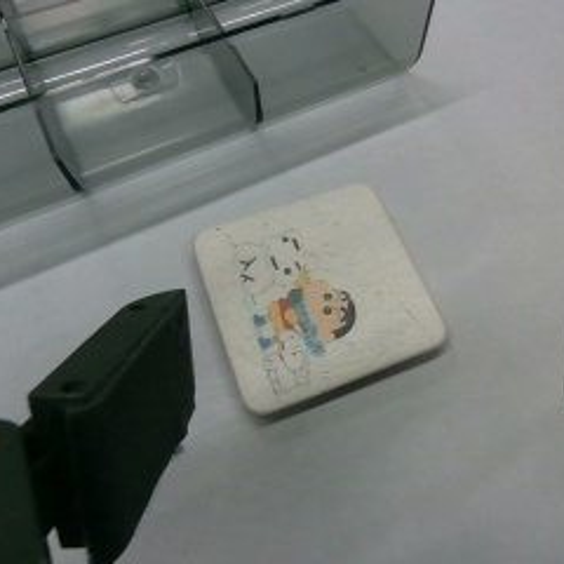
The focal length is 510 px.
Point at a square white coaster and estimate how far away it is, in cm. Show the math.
Position in the image: (325, 311)
Edge pixels: (218, 328), (408, 259)
Size in the image = √((408 − 218)² + (328 − 259)²) = 202 px
Physical size ≈ 6.0 cm
Depth = focal length × physical size ÷ size in the image = 510 × 6.0 ÷ 202 = 15.1 cm
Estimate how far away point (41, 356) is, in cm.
14.0
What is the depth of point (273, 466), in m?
0.13
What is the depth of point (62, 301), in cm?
14.7
